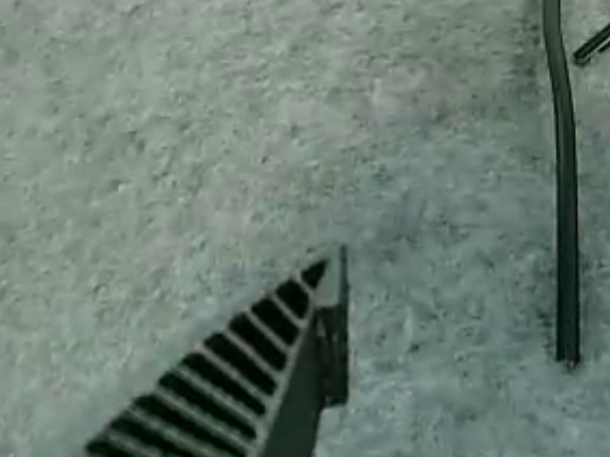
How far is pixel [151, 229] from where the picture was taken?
284 millimeters.
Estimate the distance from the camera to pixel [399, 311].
238 millimeters.
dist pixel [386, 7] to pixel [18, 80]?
135 millimeters.
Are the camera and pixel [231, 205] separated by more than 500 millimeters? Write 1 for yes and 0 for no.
0
